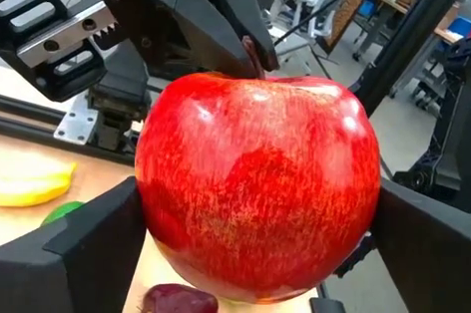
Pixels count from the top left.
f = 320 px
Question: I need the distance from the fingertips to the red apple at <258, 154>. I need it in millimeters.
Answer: About 36 millimeters.

